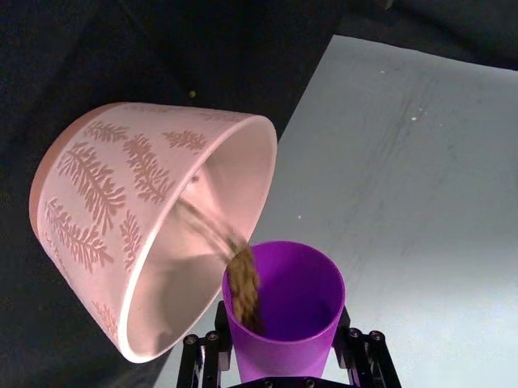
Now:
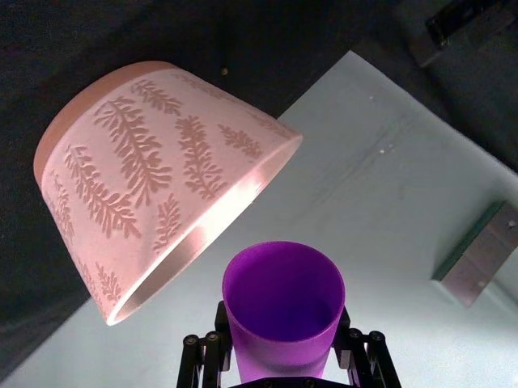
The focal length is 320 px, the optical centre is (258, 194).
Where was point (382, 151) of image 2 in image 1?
[414, 118]
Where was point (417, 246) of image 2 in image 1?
[494, 202]
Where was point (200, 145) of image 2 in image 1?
[146, 157]
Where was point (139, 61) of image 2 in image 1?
[92, 108]
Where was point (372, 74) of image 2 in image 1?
[374, 49]
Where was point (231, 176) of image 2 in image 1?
[178, 173]
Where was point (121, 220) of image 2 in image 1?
[95, 252]
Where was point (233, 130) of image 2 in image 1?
[177, 132]
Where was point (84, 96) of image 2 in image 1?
[48, 155]
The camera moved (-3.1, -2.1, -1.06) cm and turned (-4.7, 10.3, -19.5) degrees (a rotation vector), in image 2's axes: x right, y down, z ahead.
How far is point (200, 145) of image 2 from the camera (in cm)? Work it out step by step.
Match in image 1: (146, 157)
Lens distortion: small
With the camera's turn undone = (146, 157) rotated by (4.7, -10.3, 19.5) degrees = (101, 77)
Disparity in x = 101 − 200 = -99 px
Pixels from centre = 101 − 258 = -157 px
Depth = (focal length × move right − pixels from centre × move ahead) ÷ disparity = (320 × (-3.1) − (-157) × (-1.06)) ÷ (-99) = (-992 − 166.42) ÷ (-99) = -1158.42 ÷ (-99) = 11.7 cm
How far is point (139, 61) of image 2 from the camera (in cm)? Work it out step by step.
Match in image 1: (92, 108)
Lens distortion: small
With the camera's turn undone = (92, 108) rotated by (4.7, -10.3, 19.5) degrees = (55, -1)
Disparity in x = 55 − 139 = -84 px
Pixels from centre = 55 − 258 = -203 px
Depth = (focal length × move right − pixels from centre × move ahead) ÷ disparity = (320 × (-3.1) − (-203) × (-1.06)) ÷ (-84) = (-992 − 215.18) ÷ (-84) = -1207.18 ÷ (-84) = 14.4 cm
